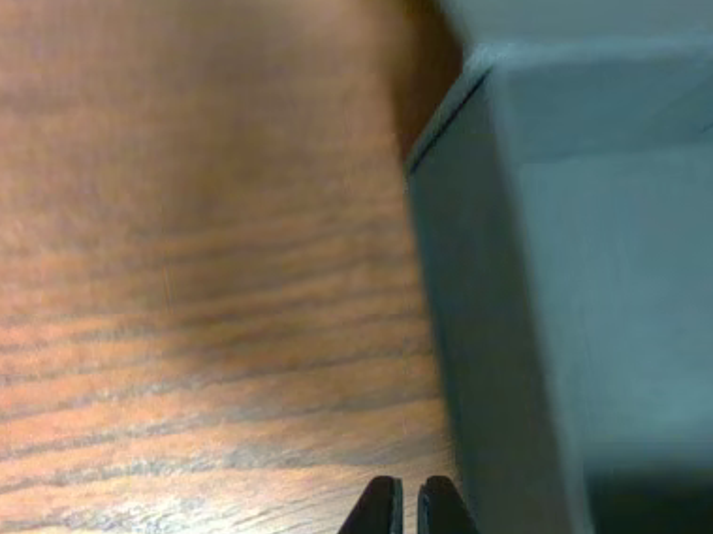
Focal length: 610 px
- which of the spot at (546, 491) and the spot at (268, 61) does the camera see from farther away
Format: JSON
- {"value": "spot at (268, 61)"}
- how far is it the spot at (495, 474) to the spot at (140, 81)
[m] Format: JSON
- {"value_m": 0.176}
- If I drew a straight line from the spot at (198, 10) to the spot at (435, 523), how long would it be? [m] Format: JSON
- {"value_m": 0.207}
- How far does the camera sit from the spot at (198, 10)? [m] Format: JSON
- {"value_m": 0.226}
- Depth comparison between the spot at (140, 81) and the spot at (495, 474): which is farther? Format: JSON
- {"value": "spot at (140, 81)"}
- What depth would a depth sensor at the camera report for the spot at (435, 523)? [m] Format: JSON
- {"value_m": 0.073}
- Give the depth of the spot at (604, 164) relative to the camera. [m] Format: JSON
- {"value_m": 0.238}
